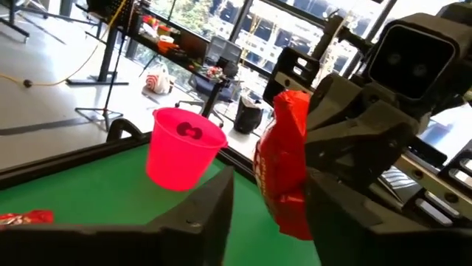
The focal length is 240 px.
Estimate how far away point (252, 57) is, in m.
3.389
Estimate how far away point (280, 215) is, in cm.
11.6
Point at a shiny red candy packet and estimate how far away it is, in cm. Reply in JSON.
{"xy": [279, 156], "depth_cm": 10.9}
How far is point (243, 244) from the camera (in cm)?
41.3
